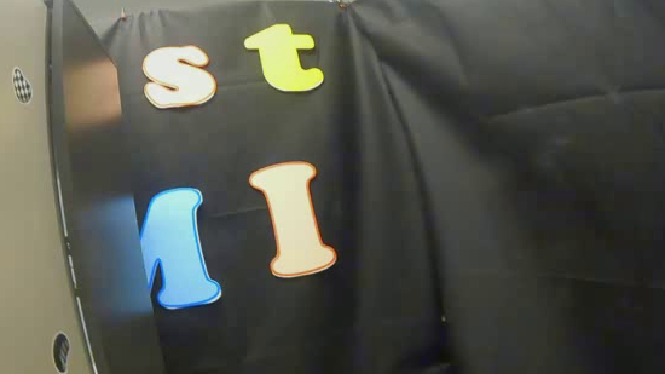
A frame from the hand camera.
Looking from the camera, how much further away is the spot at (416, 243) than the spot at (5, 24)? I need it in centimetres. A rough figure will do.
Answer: 63
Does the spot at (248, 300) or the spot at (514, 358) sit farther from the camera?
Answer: spot at (248, 300)
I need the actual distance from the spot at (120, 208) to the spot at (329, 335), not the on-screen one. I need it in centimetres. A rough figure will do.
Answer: 59
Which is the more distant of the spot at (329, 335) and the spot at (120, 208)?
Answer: spot at (329, 335)
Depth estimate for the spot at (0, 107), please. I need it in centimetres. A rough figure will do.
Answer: 24
